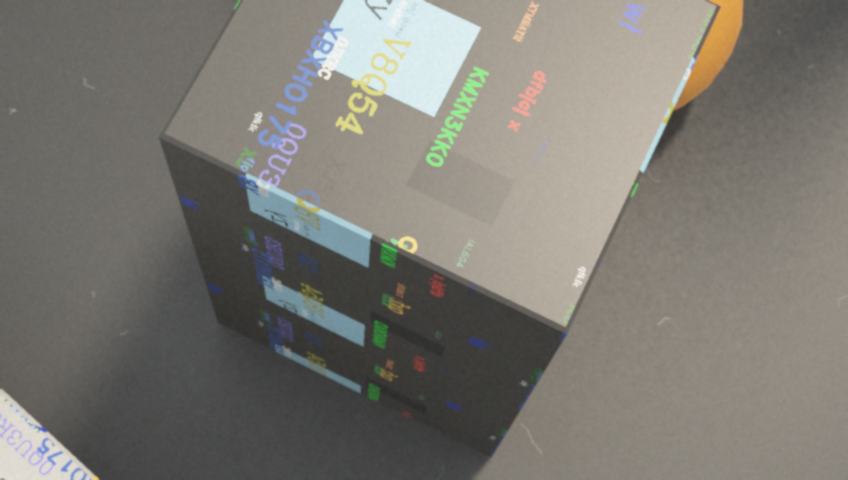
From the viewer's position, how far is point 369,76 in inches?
10.01

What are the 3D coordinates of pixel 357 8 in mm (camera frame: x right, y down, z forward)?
(-12, -40, 258)

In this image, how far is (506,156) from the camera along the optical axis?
0.251m

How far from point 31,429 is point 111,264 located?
92 mm

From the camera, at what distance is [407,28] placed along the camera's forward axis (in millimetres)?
257

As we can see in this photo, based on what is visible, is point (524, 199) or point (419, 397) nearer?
point (524, 199)

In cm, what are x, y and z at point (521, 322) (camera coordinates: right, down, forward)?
(1.6, 1.4, 24.9)

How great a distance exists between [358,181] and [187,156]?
1.18 inches

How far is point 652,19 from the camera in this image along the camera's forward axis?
261 mm

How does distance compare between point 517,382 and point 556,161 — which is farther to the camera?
point 517,382

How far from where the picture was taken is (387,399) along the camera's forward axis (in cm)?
35.9

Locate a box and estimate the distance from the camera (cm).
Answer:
(423,183), 24.9 cm

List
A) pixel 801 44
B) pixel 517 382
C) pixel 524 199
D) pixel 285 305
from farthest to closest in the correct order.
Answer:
pixel 801 44
pixel 285 305
pixel 517 382
pixel 524 199

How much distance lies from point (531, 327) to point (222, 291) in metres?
0.108

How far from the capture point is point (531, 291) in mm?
244

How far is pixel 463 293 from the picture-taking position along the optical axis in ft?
0.819

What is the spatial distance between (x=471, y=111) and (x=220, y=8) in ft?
0.535

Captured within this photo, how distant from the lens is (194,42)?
39.5 cm
